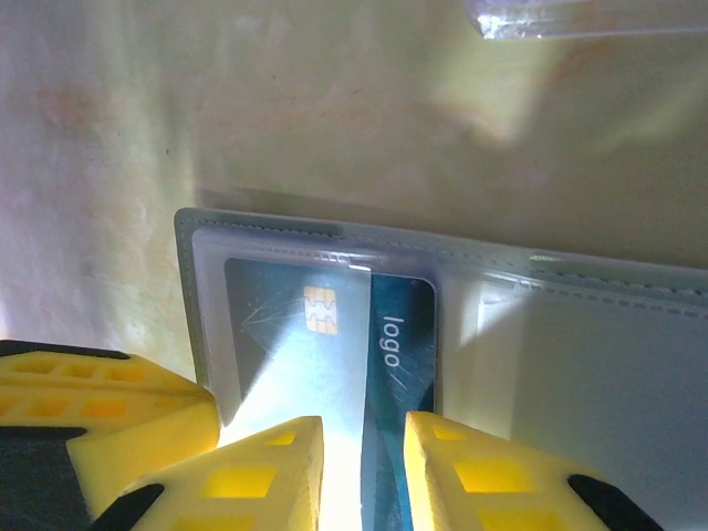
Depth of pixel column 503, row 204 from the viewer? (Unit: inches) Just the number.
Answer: 3.1
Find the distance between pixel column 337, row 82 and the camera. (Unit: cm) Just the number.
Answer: 9.4
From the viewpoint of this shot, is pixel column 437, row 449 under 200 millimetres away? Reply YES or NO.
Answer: YES
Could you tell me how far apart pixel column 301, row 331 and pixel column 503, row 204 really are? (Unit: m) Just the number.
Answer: 0.055
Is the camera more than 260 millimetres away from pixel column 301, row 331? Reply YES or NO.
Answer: NO
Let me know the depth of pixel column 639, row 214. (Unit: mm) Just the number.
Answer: 68
